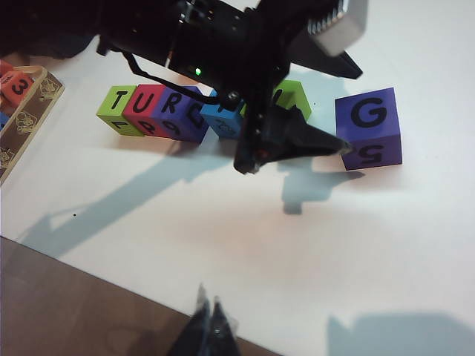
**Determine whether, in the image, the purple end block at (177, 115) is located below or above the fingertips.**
above

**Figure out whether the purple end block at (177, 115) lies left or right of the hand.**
left

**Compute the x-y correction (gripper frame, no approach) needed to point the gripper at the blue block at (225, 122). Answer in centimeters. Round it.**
left by 2 cm, down by 6 cm

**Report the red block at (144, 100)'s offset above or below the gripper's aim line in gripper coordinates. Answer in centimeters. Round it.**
down by 6 cm

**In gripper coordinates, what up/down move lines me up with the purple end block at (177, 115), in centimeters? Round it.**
down by 6 cm

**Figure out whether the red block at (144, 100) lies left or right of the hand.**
left

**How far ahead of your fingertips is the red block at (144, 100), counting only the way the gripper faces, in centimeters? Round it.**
36 cm

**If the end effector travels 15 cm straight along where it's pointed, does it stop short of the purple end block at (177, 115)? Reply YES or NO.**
YES

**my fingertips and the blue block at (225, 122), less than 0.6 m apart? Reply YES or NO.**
YES

